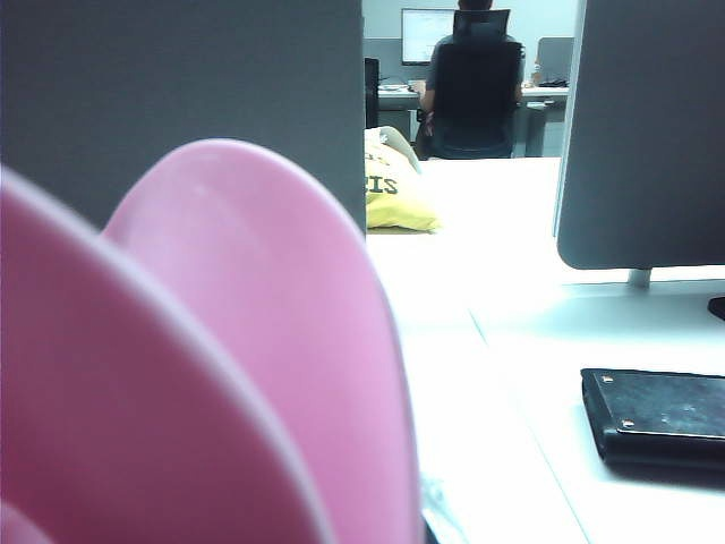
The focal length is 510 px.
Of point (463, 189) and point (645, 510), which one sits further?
point (463, 189)

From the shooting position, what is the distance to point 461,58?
113.42 inches

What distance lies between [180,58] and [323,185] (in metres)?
0.164

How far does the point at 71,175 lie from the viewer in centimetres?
47.5

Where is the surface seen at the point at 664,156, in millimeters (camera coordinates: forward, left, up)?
(505, -288, 111)

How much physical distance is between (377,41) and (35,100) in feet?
11.827

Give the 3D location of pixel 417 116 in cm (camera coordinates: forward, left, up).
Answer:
(365.0, -34.3, 109.2)

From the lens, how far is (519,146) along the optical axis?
3.991 metres

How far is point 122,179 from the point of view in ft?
1.579

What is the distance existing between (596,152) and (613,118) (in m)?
0.033

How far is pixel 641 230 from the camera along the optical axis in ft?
1.754

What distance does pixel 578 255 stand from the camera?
543 millimetres

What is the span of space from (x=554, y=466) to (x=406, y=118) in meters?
3.825

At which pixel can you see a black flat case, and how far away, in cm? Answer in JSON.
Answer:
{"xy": [657, 418], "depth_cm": 31.7}

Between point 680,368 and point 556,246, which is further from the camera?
point 556,246

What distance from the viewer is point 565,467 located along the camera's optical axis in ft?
1.039

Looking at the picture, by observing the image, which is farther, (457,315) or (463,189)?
(463,189)

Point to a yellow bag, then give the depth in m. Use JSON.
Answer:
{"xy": [397, 196], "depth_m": 0.731}

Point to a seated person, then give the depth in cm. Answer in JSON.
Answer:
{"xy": [445, 56], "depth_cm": 288.5}

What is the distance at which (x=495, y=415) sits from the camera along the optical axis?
363 millimetres
